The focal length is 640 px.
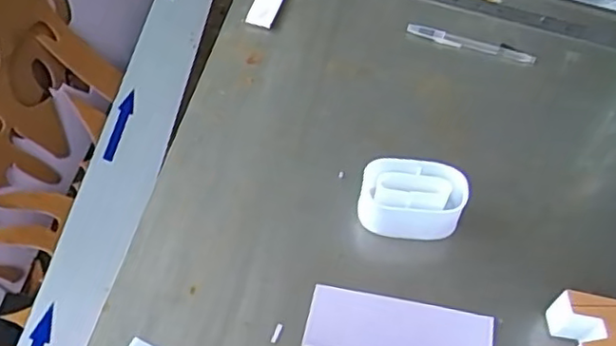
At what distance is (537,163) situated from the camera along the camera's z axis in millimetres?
602

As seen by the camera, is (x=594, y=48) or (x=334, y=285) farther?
(x=594, y=48)

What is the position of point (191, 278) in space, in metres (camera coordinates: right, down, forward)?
(-0.093, 0.084, 0.507)

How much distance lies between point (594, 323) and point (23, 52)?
1.251 m

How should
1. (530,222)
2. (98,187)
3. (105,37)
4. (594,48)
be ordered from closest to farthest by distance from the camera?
(530,222) < (594,48) < (98,187) < (105,37)

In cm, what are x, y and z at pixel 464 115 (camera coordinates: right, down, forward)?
(15.4, -5.7, 62.9)

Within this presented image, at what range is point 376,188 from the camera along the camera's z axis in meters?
0.519

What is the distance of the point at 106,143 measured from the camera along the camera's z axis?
57.22 inches

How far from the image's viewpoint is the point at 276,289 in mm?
505

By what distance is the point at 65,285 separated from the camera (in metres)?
1.290

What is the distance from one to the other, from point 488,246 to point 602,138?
0.190 m

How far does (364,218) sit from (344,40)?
0.241m

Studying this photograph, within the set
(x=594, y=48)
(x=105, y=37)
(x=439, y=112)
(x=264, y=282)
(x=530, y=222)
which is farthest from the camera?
(x=105, y=37)

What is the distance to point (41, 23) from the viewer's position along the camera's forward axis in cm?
138.7

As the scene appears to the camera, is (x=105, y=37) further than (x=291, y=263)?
Yes

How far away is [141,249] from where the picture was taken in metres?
0.519

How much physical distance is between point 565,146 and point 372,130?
0.189m

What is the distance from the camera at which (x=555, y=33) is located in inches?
27.96

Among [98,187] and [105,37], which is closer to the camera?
[98,187]

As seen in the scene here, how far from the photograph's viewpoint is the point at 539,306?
50.3 centimetres

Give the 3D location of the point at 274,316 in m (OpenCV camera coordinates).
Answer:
(-0.026, 0.110, 0.490)

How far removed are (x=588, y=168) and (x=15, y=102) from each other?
113.8 cm

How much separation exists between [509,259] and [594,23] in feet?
1.109
